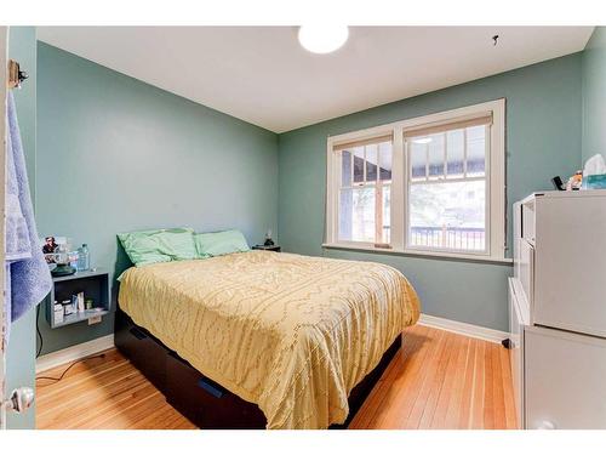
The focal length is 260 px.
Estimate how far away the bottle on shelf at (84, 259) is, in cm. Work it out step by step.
Edge pixels: (83, 243), (83, 271)
Real size ≈ 23.7 cm
Size in pixels = 271 - 243 = 28 px
Distance from the camera = focal length * real size / size in pixels = 260 * 23.7 / 28 = 220.1 cm
